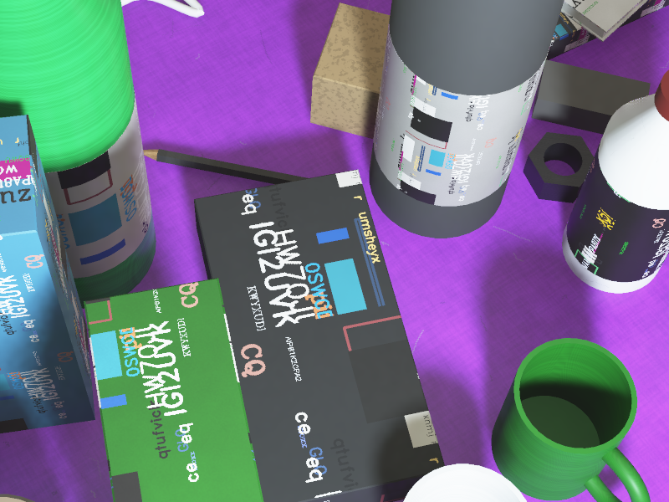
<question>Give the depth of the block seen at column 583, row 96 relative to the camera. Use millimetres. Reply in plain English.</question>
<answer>Maybe 859 millimeters.</answer>
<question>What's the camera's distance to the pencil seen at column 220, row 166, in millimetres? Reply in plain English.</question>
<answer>837 millimeters or so.</answer>
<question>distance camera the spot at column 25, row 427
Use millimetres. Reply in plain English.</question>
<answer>751 millimeters or so.</answer>
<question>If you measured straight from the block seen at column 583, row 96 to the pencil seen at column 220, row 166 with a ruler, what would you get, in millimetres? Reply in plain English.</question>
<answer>Close to 240 millimeters.</answer>
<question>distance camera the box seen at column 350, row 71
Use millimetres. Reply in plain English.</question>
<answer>It's 822 millimeters away.</answer>
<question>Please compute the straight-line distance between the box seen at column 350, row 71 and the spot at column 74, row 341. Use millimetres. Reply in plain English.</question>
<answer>Somewhere around 255 millimeters.</answer>
